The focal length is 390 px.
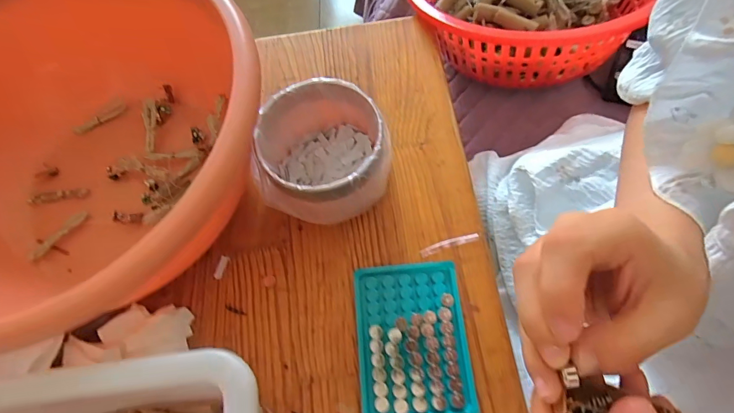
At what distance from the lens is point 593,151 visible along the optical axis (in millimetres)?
370

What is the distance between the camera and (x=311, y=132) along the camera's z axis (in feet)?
1.388

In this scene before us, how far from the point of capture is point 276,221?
40.6 centimetres

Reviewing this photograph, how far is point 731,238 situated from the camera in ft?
0.641

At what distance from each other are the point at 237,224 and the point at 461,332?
0.243 metres

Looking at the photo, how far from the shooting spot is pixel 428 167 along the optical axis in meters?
0.422

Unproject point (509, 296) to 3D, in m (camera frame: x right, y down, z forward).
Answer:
(0.146, 0.092, 0.402)

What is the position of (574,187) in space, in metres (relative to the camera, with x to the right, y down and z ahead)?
(0.195, -0.018, 0.370)

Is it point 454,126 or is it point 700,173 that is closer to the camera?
point 700,173

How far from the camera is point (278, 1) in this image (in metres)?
1.316

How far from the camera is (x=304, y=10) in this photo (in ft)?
4.405

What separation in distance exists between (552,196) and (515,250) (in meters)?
0.069

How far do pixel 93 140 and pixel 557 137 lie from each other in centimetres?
53.1

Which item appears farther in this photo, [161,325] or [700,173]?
[161,325]

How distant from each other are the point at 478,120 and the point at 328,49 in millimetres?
228

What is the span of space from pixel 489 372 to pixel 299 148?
28.4cm

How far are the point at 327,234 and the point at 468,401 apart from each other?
197 mm

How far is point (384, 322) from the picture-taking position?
1.163 feet

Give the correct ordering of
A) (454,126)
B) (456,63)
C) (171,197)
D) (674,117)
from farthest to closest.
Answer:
(456,63), (454,126), (171,197), (674,117)

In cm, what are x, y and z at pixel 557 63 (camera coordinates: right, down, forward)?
(22.6, -17.0, 46.9)

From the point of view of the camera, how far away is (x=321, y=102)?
15.41 inches

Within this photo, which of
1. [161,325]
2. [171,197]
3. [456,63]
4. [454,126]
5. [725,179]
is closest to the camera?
[725,179]

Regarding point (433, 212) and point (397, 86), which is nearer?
point (433, 212)
